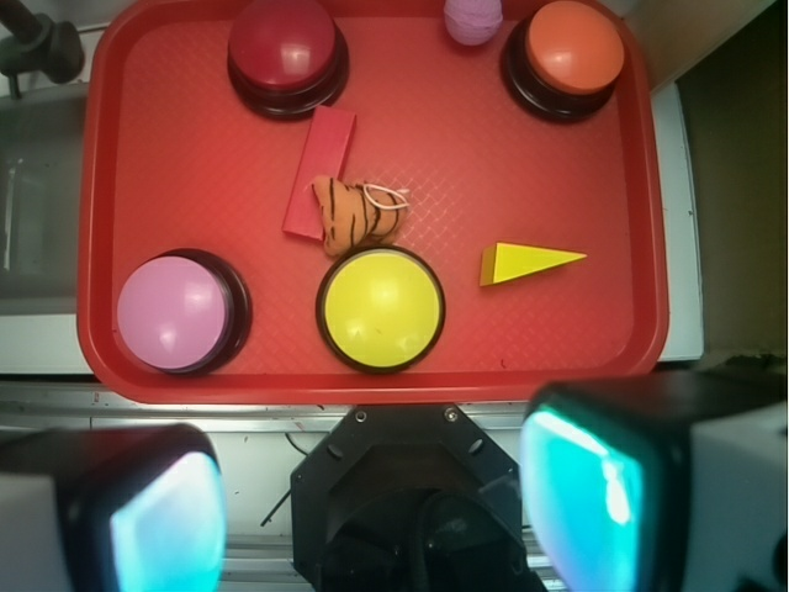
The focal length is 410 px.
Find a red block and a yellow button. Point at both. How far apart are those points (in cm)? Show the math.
Red block: at (333, 123), depth: about 27.8 cm
Yellow button: at (382, 296), depth: about 25.0 cm
Gap in the image plane: about 12.4 cm
Depth gap = 27.8 - 25.0 = 2.8 cm
Distance = sqrt(gap in the image plane^2 + depth gap^2) = sqrt(12.4^2 + 2.8^2) = 12.7 cm
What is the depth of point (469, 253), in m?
0.29
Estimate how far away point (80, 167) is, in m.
0.29
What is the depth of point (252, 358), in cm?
28.2
